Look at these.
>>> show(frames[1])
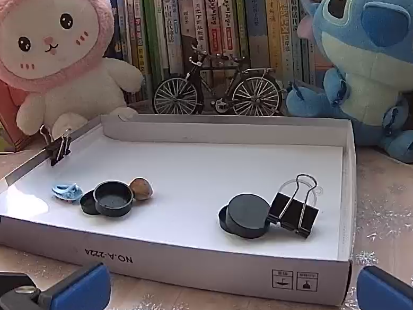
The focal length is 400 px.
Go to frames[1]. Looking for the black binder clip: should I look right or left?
Right.
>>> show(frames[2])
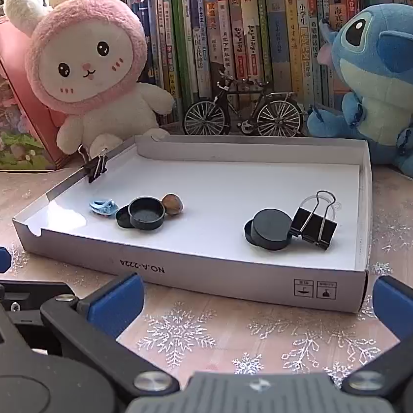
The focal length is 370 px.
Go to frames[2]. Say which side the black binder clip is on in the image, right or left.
Right.
